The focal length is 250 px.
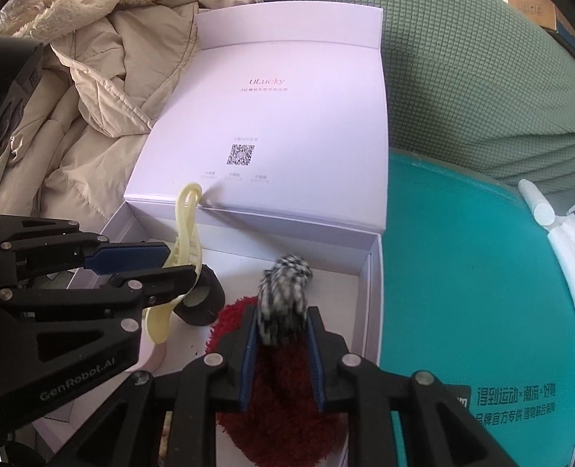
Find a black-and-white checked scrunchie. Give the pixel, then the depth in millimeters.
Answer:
[284, 295], 116 millimeters

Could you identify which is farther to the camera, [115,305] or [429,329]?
[429,329]

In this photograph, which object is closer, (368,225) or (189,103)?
(368,225)

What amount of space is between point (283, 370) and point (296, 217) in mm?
97

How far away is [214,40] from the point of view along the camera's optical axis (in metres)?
0.23

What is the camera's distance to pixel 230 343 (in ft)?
0.28

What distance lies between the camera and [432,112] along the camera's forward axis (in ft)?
0.98

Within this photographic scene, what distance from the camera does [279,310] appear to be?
113 mm

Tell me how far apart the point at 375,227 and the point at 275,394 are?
0.12 metres

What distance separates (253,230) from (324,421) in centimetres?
13.8

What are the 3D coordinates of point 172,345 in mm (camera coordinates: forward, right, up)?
(163, -90, -86)

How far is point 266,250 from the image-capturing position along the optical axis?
19.9cm

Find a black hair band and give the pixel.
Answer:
(206, 303)

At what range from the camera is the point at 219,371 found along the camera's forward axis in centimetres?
6.9

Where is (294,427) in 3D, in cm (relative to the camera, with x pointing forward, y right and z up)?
(9.4, 0.4, -9.5)

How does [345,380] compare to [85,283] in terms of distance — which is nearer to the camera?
[345,380]

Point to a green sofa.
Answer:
(482, 92)

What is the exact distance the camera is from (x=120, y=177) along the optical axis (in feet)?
0.65

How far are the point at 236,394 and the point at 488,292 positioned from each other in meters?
0.24

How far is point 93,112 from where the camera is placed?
0.17 meters

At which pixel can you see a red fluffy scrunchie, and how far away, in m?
(278, 403), 0.103 m
